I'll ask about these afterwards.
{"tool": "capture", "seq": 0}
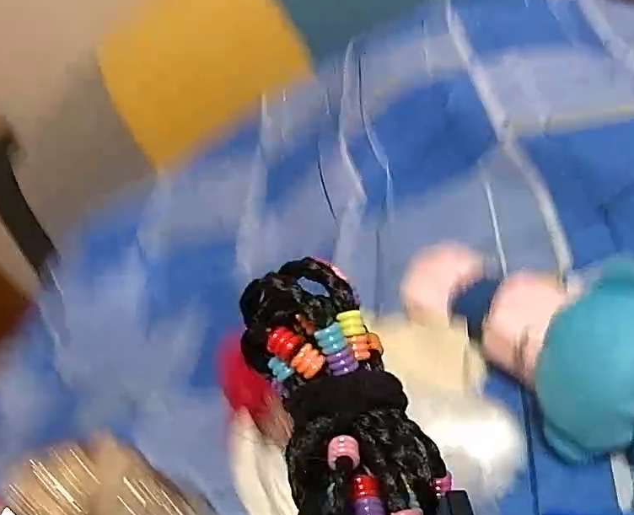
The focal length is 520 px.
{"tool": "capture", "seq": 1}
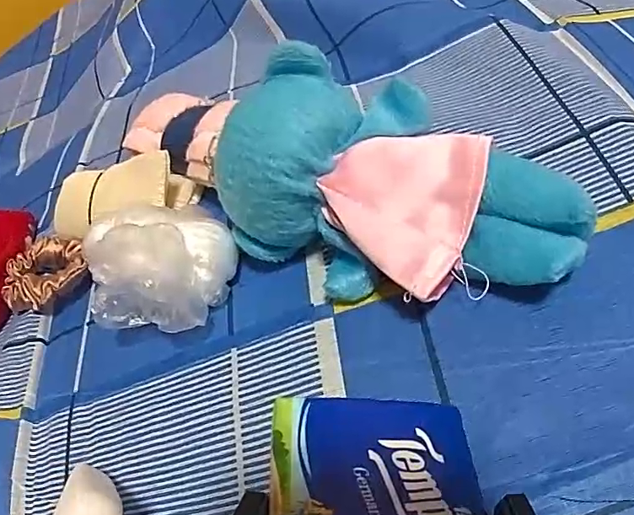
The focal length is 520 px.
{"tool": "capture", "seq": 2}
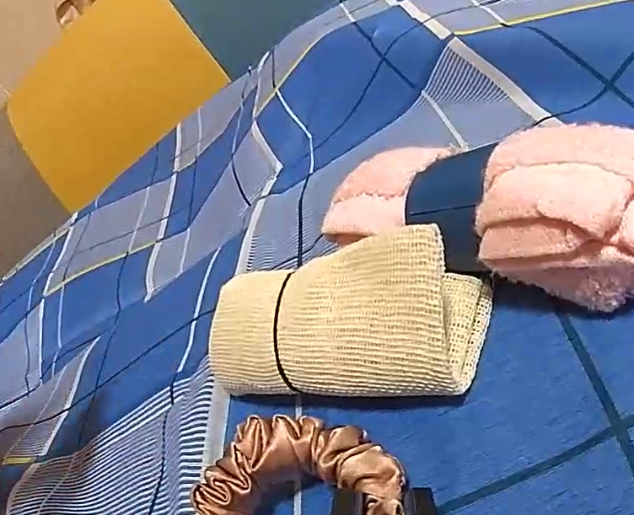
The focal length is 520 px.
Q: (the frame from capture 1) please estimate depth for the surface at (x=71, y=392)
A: about 9.5 in
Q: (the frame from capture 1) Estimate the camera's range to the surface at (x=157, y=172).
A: about 10.5 in
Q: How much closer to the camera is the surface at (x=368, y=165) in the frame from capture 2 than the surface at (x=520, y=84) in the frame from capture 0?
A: 9.2 in
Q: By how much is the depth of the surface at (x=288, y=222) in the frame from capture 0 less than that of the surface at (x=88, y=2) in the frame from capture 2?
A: 12.6 in
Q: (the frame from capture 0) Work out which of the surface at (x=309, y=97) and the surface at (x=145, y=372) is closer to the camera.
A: the surface at (x=145, y=372)
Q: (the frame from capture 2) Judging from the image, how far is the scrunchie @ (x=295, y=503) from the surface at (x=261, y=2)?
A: about 31.6 in
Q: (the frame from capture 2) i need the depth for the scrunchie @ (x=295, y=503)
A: about 5.6 in
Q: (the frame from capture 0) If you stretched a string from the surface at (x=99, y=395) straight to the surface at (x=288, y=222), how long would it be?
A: about 11.7 in
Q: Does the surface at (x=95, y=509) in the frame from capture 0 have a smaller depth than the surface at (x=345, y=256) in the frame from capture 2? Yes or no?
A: no
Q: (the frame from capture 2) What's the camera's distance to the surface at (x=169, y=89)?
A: about 32.2 in
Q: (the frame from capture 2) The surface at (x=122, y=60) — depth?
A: about 31.9 in
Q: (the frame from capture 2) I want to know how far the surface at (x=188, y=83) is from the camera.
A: about 32.0 in
